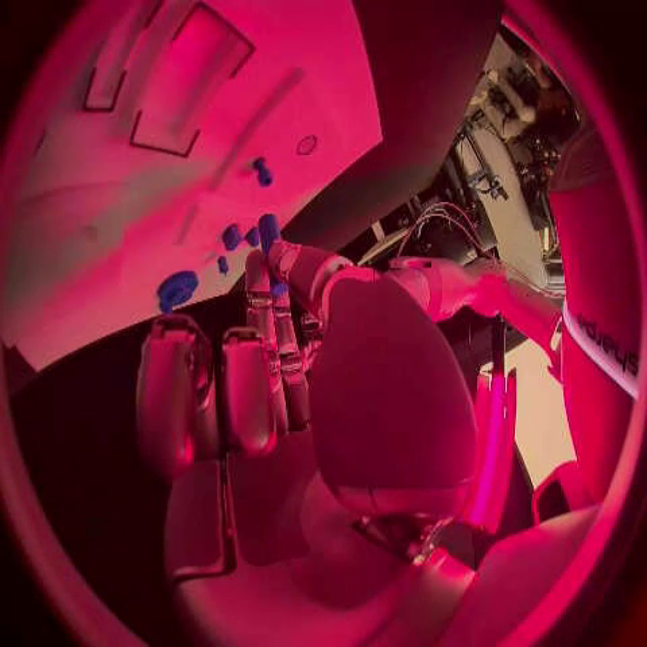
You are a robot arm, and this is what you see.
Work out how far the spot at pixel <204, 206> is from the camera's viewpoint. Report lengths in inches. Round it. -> 6 inches
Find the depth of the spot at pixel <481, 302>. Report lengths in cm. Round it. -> 35 centimetres
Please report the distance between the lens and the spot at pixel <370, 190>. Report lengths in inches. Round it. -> 14 inches
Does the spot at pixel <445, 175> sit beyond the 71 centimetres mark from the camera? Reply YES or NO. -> NO
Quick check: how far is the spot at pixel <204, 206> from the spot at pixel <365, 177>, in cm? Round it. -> 27 centimetres
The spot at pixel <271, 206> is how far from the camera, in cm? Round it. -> 21 centimetres
